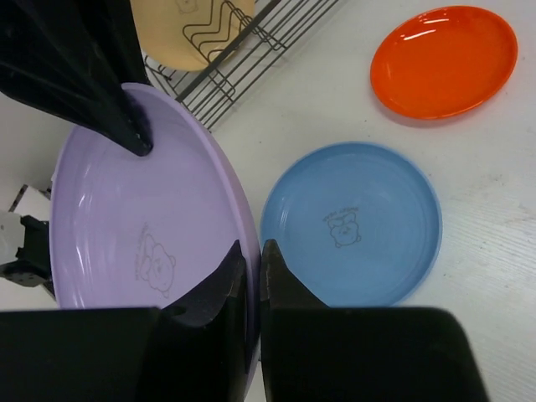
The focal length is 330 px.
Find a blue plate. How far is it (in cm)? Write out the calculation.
Location: (353, 213)
Edges: (297, 162), (419, 284)
Apparent span = sqrt((419 - 297)^2 + (284 - 162)^2) = 173 px
Real span ≈ 19.1 cm
Distance from the camera = focal length * real span / apparent span = 330 * 19.1 / 173 = 36.4 cm
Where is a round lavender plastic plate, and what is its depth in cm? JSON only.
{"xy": [144, 226], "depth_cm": 20.5}
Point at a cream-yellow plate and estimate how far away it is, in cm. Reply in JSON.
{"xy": [170, 25], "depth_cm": 48.6}
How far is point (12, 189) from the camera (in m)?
0.72
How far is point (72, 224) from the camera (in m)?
0.23
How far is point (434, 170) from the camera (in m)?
0.36
